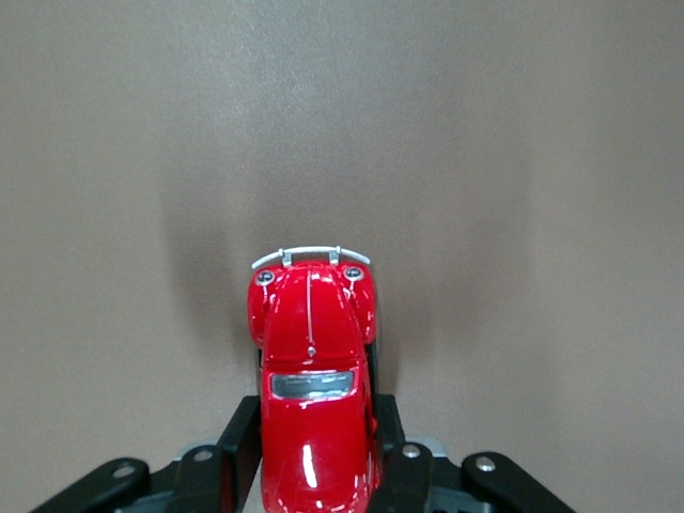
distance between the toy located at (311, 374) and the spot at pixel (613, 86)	6.0 inches.
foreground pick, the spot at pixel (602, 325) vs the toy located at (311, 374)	The toy located at (311, 374).
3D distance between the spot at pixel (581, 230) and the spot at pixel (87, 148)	7.4 inches.
